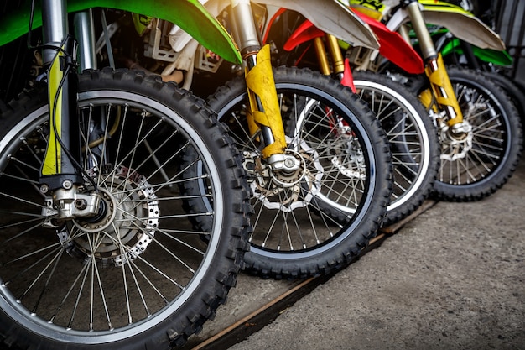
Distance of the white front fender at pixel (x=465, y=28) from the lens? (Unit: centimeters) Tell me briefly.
The depth is 252cm.
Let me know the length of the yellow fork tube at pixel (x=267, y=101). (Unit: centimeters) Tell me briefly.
I'd guess 31cm.
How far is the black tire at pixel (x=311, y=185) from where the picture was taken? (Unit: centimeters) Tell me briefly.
I'd say 204cm.
